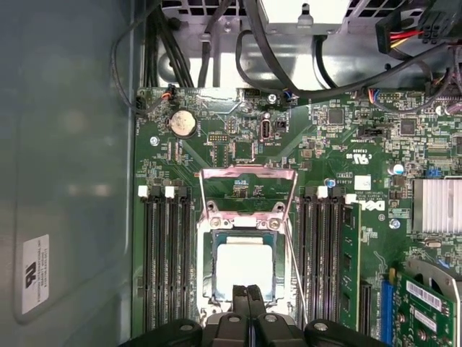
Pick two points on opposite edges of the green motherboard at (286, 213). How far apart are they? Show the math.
Real size ≈ 22.5 cm
Opposite edges: (134, 212), (412, 214)
Size in pixels = √((412 - 134)² + (214 - 212)²) = 278 px
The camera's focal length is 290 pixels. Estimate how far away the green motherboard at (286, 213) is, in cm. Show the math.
Distance from the camera = focal length × real size / size in pixels = 290 × 22.5 / 278 = 23.5 cm
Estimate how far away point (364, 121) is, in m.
0.23
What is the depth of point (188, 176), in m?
0.23
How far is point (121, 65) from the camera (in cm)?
21.0
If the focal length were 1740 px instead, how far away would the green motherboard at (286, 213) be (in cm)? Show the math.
Distance from the camera = focal length × real size / size in pixels = 1740 × 22.5 / 278 = 140.8 cm
